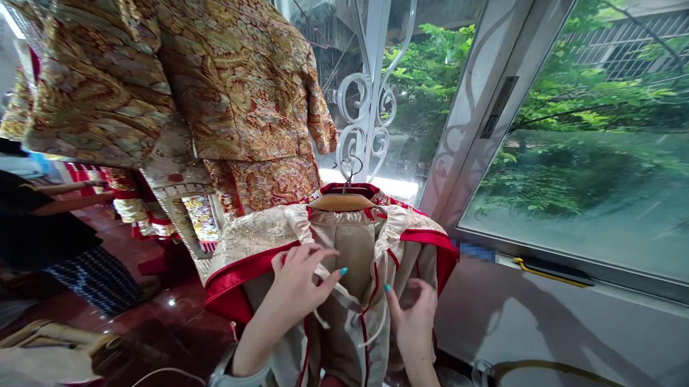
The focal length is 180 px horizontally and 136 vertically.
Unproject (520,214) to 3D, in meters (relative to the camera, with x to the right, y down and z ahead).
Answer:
(0.576, 0.090, 0.553)

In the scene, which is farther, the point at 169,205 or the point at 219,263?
the point at 169,205

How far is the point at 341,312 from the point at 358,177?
0.466m

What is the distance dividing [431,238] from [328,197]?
242mm

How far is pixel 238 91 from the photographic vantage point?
1.327 ft

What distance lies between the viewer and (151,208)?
60.4cm

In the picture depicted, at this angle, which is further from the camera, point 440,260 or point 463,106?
point 463,106

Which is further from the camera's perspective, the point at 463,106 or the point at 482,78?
the point at 463,106

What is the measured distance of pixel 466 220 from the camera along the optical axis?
646mm

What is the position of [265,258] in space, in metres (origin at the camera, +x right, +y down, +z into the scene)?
(-0.132, 0.147, 0.309)

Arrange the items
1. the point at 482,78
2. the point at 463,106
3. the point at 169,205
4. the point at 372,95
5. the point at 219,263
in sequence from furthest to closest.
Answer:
the point at 169,205 → the point at 463,106 → the point at 482,78 → the point at 372,95 → the point at 219,263

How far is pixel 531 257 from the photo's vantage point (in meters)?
0.622

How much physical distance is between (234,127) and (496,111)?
657 millimetres

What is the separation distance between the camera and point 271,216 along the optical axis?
12.74 inches

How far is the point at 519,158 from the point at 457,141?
83.76 inches

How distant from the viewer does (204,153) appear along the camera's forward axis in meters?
0.418

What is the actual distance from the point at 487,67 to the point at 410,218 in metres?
0.517

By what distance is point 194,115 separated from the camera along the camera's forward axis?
38.5cm

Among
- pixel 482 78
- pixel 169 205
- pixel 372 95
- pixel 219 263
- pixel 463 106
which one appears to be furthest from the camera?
pixel 169 205

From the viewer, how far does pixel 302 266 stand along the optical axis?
24.3 cm

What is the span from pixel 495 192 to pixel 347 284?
2.203 metres

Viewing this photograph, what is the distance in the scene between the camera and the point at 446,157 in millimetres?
560

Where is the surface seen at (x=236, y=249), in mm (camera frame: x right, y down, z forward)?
(-176, 121, 300)
